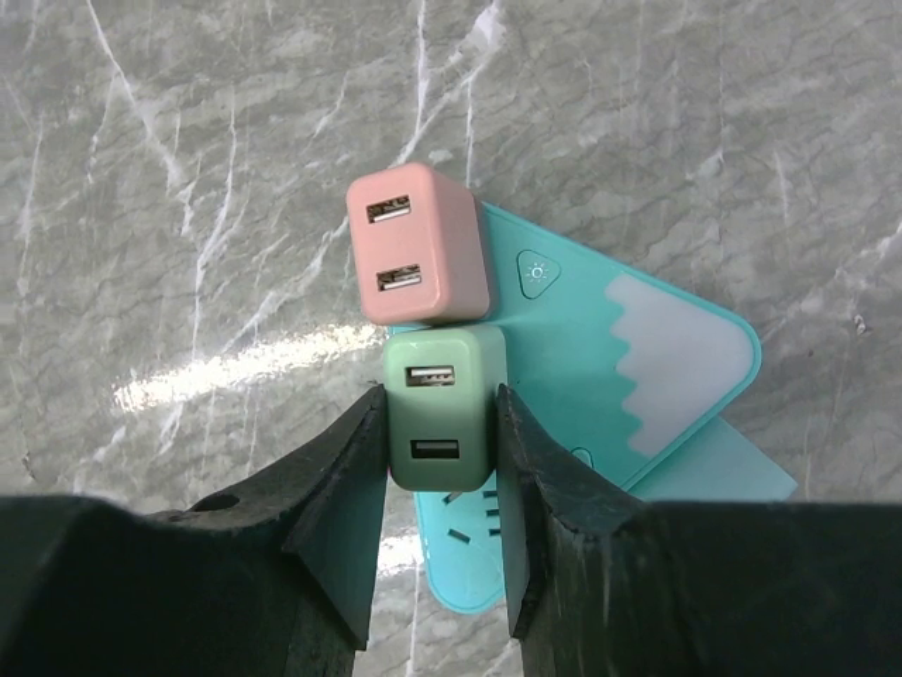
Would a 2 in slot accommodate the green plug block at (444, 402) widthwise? yep
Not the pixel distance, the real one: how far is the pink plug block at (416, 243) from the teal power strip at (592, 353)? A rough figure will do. 3 in
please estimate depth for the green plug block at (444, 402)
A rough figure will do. 5 in
